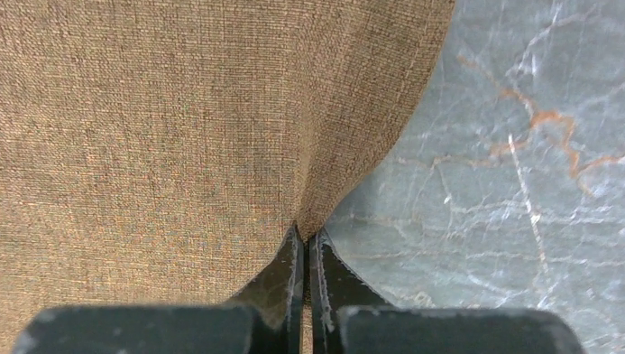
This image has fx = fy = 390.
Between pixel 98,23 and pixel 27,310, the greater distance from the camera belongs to pixel 27,310.
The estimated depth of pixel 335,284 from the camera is 3.5 inches.
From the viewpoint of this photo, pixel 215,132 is 5.4 inches away.
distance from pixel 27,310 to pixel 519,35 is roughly 8.6 inches
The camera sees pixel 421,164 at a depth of 5.7 inches.
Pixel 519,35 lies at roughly 5.1 inches from the camera.
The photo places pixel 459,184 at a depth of 5.8 inches.
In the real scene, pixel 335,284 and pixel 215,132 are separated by 3.0 inches, point to point.
